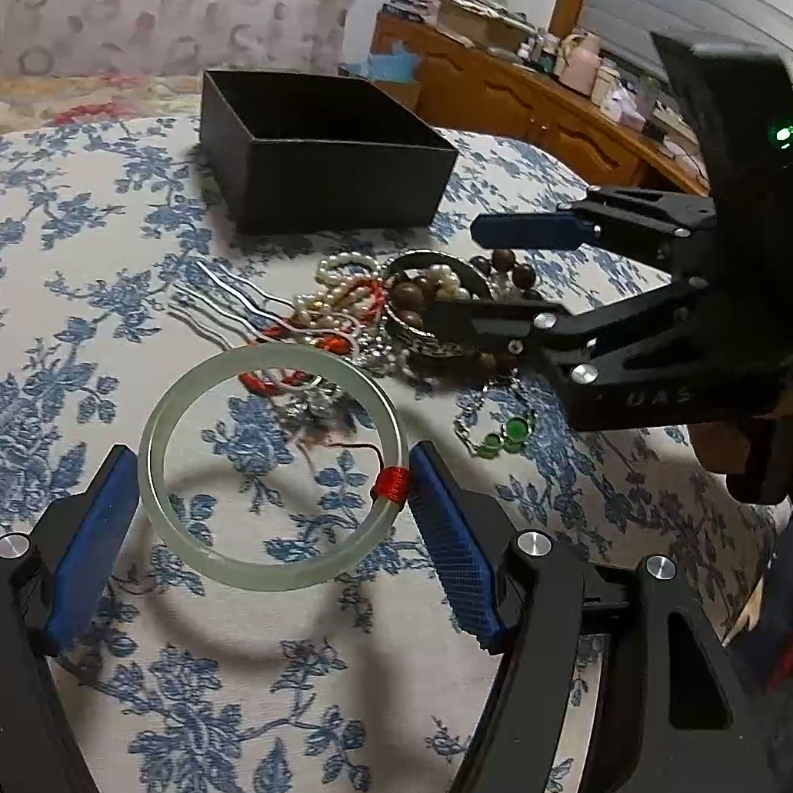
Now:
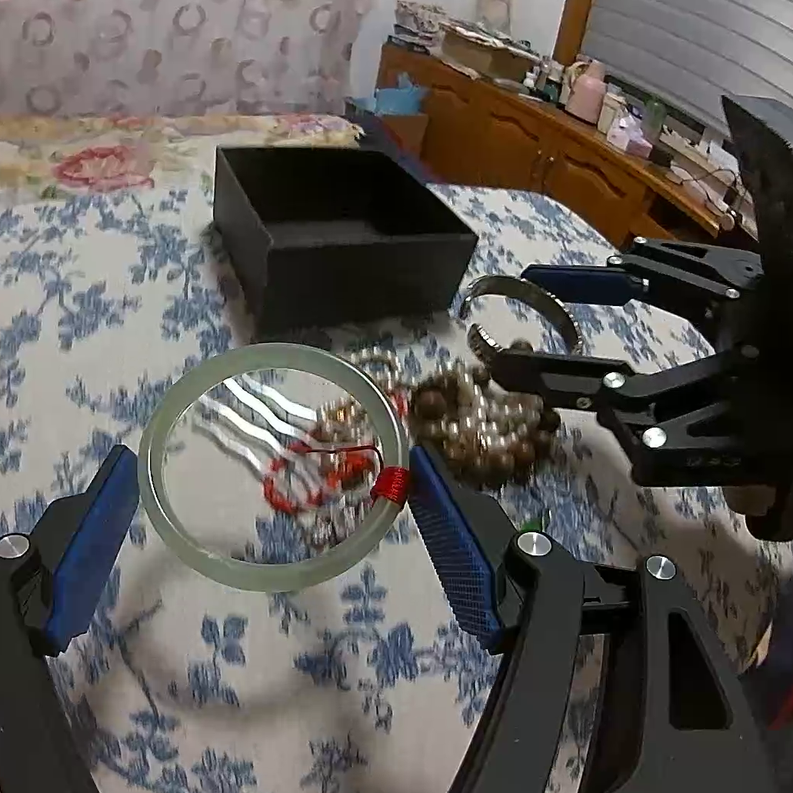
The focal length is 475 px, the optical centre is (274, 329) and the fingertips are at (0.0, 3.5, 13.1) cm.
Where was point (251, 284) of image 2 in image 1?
[233, 191]
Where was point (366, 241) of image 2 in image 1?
[346, 142]
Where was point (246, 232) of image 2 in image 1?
[229, 140]
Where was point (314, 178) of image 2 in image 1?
[299, 99]
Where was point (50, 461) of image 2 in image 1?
[25, 346]
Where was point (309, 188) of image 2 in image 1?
[294, 111]
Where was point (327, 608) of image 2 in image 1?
[301, 490]
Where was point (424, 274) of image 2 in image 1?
[405, 185]
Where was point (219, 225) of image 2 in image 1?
[204, 145]
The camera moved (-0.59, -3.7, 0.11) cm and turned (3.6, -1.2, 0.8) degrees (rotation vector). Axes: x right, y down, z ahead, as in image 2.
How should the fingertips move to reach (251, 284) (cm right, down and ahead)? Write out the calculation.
In image 1: (233, 191)
Lens distortion: too large to triangulate
Estimated depth ≈ 25.6 cm
Right of the camera = (x - centre x) · depth / focal length = (251 - 274) · 25.6 / 475 = -1.2 cm
Down from the camera = (y - centre y) · depth / focal length = (284 - 329) · 25.6 / 475 = -2.4 cm
Offset = (right, down, depth) - fingertips = (-1.2, -2.4, 25.6) - (0.0, 3.5, 13.1) = (-1.2, -5.9, 12.5) cm
Between the fingers? no
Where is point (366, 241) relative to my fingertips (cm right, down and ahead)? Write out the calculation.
In image 1: (346, 142)
Lens distortion: too large to triangulate
Estimated depth ≈ 23.0 cm
Right of the camera ≈ 4.6 cm
Down from the camera ≈ -4.4 cm
Offset = (right, down, depth) - fingertips = (4.6, -4.4, 23.0) - (0.0, 3.5, 13.1) = (4.6, -7.9, 9.9) cm
Between the fingers? no
